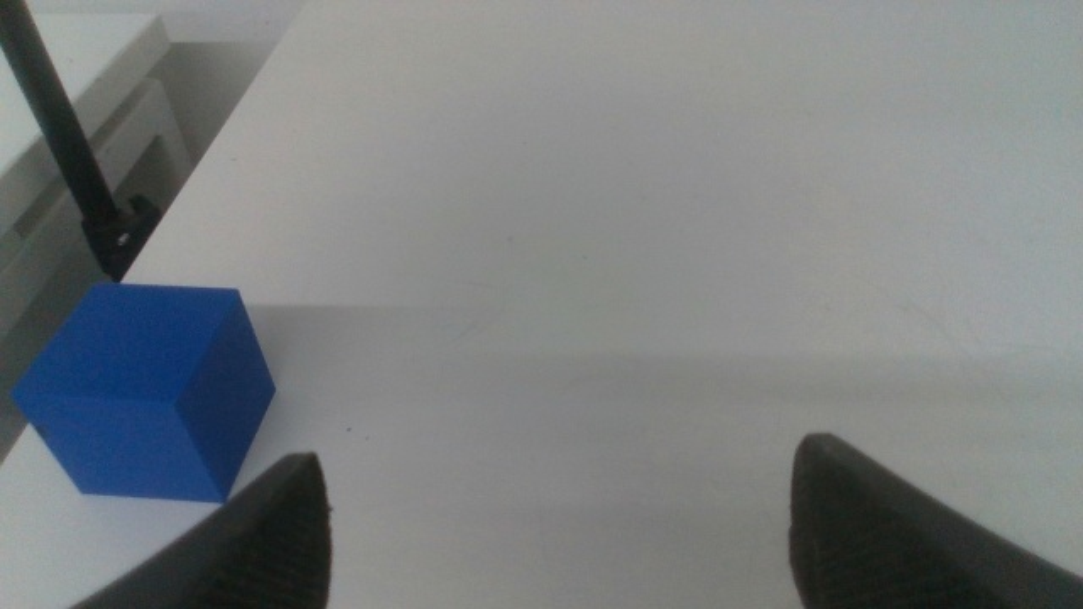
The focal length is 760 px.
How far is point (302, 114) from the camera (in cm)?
43.8
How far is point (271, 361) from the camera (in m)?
0.286
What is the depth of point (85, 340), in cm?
22.8
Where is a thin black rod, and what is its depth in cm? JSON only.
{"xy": [21, 39], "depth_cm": 36.1}
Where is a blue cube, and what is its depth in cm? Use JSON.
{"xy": [144, 389], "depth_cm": 21.3}
